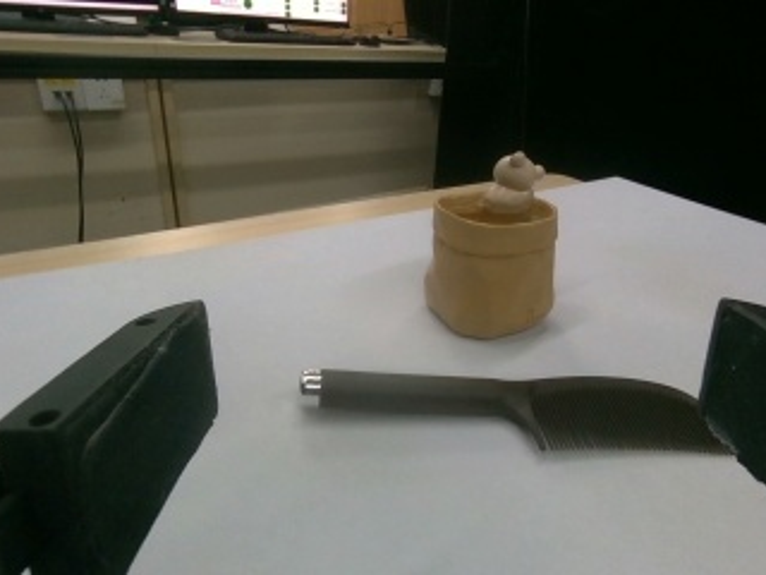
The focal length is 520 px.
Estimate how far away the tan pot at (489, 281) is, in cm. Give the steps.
Real size: about 7.4 cm
Edge pixels: (433, 261), (552, 269)
Apparent size = sqrt((552 - 433)^2 + (269 - 261)^2) = 119 px
Distance = focal length * real size / apparent size = 520 * 7.4 / 119 = 32.3 cm
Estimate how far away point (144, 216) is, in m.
1.397
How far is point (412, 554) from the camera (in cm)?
19.7
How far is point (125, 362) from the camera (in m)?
0.070
